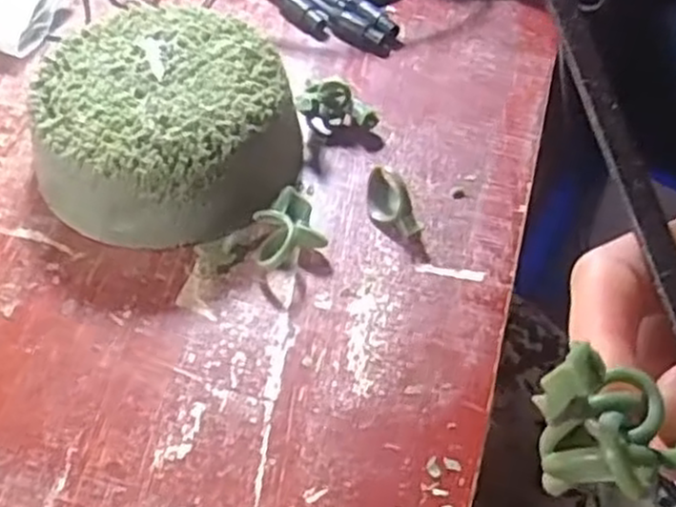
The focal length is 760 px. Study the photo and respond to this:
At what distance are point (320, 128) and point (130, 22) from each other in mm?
95

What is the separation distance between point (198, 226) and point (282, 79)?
0.071m

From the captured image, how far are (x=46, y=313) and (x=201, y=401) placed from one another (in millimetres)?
72

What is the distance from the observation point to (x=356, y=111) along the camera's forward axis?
1.151ft

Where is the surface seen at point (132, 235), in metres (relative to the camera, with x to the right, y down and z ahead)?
(-0.081, -0.008, 0.309)

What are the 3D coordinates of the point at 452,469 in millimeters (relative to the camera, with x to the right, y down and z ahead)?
(39, 72, 259)

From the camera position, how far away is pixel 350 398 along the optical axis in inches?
10.87

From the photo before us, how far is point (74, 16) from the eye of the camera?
401mm

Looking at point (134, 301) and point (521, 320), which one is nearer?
point (134, 301)

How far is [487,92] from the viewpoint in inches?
14.89

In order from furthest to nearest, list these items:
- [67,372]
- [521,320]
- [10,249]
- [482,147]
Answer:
1. [521,320]
2. [482,147]
3. [10,249]
4. [67,372]

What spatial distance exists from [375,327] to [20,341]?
0.130m

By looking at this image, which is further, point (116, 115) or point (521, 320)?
point (521, 320)

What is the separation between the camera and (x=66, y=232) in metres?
0.317

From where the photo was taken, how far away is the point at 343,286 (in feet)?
1.002

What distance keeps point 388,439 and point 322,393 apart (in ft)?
0.095

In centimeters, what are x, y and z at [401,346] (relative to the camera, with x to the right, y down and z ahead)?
(2.5, 3.5, 28.9)

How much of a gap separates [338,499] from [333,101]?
178 millimetres

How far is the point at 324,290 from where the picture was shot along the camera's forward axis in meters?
0.304

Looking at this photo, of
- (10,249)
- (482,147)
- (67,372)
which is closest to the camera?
(67,372)

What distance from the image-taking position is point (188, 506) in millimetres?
253

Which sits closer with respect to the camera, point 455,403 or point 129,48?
point 455,403

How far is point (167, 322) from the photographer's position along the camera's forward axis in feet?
0.966
